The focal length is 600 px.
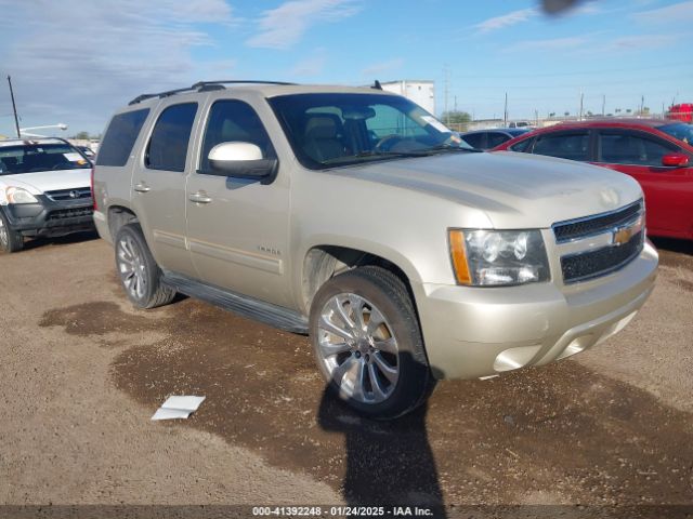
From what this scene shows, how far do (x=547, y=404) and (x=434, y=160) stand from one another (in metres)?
1.64

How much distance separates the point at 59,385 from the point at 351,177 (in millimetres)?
2509

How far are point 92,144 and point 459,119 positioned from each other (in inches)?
1112

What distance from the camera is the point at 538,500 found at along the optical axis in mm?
2701

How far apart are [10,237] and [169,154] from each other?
17.4 ft

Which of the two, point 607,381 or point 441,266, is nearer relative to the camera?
point 441,266

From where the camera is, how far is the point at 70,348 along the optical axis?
15.7ft

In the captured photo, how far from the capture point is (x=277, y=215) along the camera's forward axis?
145 inches

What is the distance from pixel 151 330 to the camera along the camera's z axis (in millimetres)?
5148

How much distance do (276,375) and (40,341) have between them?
2.25 m

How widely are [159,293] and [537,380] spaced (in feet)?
11.0

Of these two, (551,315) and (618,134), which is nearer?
(551,315)

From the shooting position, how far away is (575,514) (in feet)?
8.52

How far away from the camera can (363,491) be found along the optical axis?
2.80 meters

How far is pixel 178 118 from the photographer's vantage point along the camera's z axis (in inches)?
189

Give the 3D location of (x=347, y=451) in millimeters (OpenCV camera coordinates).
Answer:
(3, 1008, 3139)

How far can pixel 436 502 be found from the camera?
2707 mm

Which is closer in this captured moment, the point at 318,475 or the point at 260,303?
the point at 318,475

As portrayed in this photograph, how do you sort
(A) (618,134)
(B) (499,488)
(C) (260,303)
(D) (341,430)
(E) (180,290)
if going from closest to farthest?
(B) (499,488) < (D) (341,430) < (C) (260,303) < (E) (180,290) < (A) (618,134)

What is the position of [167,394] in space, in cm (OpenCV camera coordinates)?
(-117, 88, 390)

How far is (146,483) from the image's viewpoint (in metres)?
2.94

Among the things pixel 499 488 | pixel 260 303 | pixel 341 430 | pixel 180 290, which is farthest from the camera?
pixel 180 290

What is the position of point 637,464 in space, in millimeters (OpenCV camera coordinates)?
(1420, 1002, 2924)
